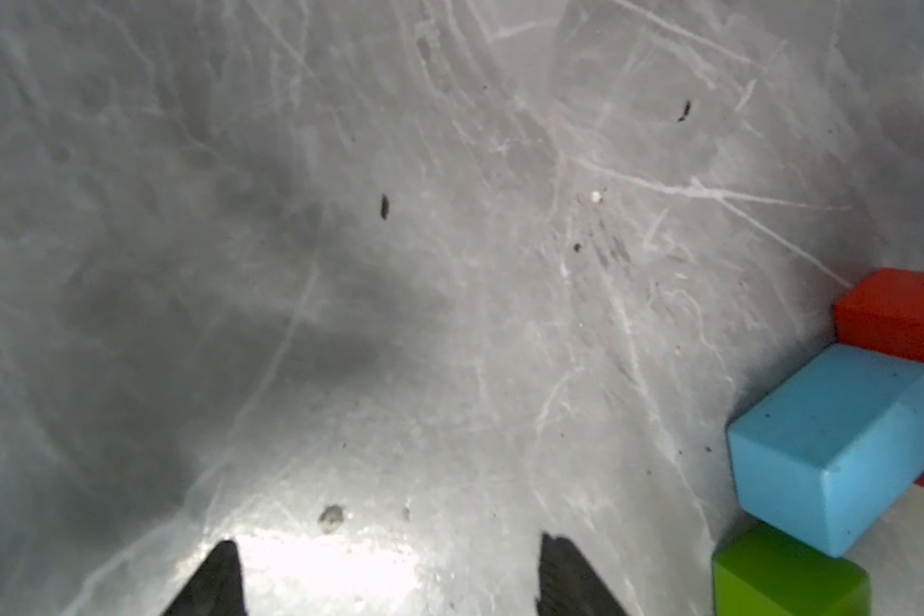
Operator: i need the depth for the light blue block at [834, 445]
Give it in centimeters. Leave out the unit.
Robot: 15.4
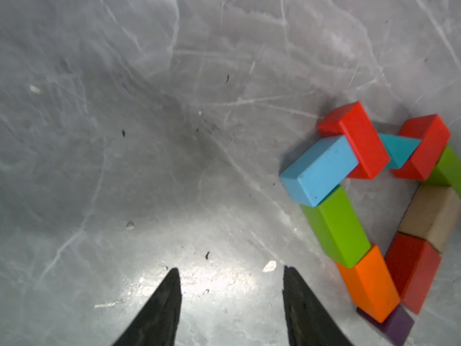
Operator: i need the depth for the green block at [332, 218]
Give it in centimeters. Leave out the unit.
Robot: 17.2
